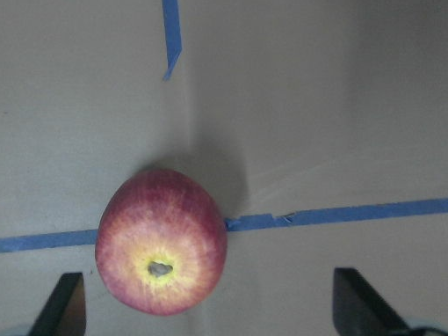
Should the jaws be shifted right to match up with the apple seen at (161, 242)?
no
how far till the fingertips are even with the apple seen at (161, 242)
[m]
0.039
